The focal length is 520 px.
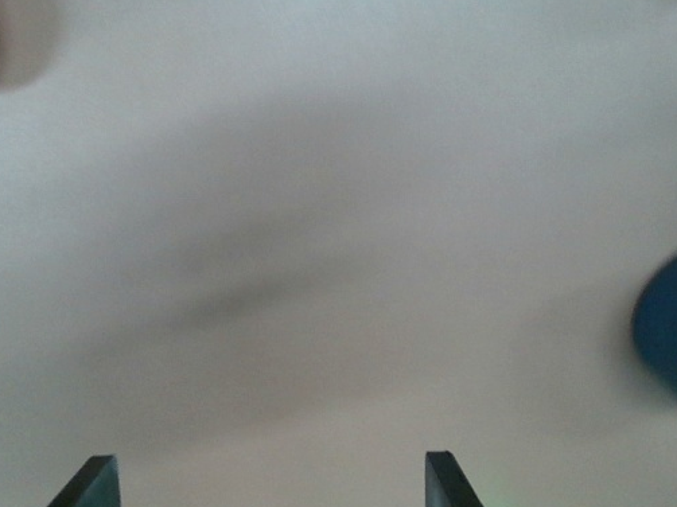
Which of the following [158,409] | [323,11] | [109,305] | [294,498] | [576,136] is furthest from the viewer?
[294,498]

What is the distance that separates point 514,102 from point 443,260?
0.135m

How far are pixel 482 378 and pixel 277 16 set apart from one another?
1.182ft

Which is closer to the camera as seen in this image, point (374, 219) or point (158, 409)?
point (374, 219)

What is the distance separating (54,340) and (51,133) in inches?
7.78

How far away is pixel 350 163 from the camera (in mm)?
417

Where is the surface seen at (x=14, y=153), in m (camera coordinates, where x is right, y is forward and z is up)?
(-0.264, 0.409, 0.081)

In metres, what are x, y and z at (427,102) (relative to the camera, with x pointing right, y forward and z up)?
(0.066, 0.400, 0.113)

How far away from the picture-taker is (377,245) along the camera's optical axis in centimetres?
44.4

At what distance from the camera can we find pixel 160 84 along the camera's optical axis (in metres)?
0.391

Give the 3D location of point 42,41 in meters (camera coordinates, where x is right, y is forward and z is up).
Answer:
(-0.221, 0.378, 0.159)

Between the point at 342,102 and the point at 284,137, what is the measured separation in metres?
0.052

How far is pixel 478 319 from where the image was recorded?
0.472 meters

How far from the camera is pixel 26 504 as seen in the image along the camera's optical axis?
555 millimetres

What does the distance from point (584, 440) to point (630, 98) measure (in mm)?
328

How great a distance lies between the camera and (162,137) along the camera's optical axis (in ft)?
1.334

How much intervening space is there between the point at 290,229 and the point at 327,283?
0.195 feet

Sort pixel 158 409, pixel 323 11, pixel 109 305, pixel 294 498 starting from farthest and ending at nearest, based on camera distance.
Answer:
pixel 294 498 > pixel 158 409 > pixel 109 305 > pixel 323 11

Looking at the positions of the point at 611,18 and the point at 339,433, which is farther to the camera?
the point at 339,433

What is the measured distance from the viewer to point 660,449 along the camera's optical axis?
531 millimetres

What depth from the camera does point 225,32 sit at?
1.243ft

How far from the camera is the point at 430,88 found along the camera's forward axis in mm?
396

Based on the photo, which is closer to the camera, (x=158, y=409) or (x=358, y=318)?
(x=358, y=318)
